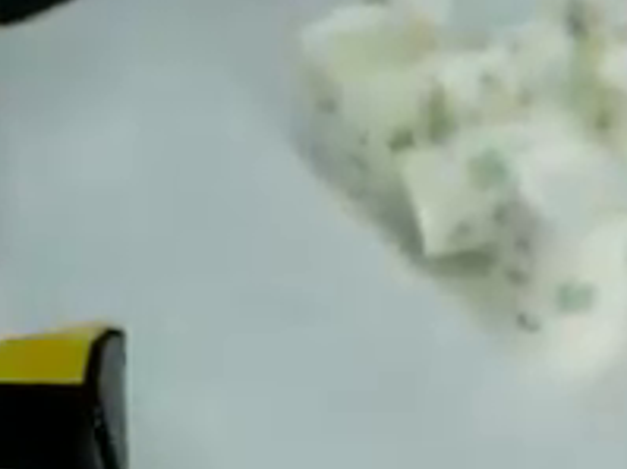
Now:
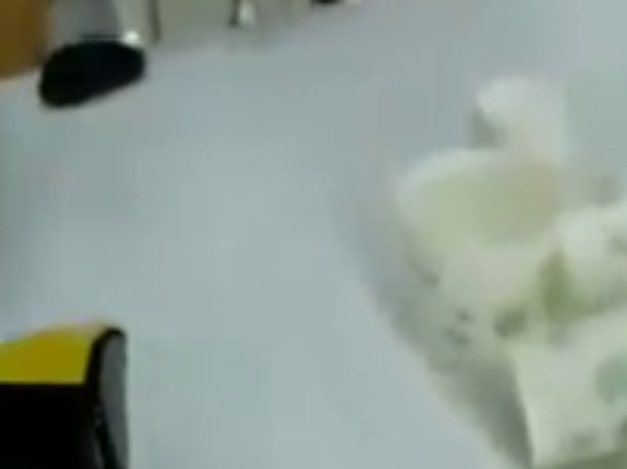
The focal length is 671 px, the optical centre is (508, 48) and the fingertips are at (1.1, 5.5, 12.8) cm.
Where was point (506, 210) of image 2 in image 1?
[393, 52]
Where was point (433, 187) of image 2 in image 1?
[333, 37]
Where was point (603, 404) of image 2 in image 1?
[478, 193]
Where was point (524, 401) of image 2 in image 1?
[419, 210]
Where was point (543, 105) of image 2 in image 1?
out of view
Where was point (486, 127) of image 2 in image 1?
out of view
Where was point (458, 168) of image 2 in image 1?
[354, 23]
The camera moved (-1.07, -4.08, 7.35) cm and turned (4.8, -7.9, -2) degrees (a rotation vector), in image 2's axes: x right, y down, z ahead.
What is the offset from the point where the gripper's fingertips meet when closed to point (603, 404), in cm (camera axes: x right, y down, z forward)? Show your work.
In image 1: (478, 193)
Lens distortion: too large to triangulate
Depth by eye ≈ 21.8 cm
Right of the camera ≈ 3.4 cm
Down from the camera ≈ 13.0 cm
From the fingertips = (right, down, depth) - fingertips = (3.4, 13.0, 21.8) - (1.1, 5.5, 12.8) = (2.3, 7.5, 9.0) cm
Between the fingers? no
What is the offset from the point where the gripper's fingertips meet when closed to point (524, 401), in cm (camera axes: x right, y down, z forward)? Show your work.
In image 1: (419, 210)
Lens distortion: too large to triangulate
Depth by eye ≈ 22.2 cm
Right of the camera ≈ 0.6 cm
Down from the camera ≈ 13.0 cm
From the fingertips = (right, down, depth) - fingertips = (0.6, 13.0, 22.2) - (1.1, 5.5, 12.8) = (-0.5, 7.5, 9.4) cm
Between the fingers? no
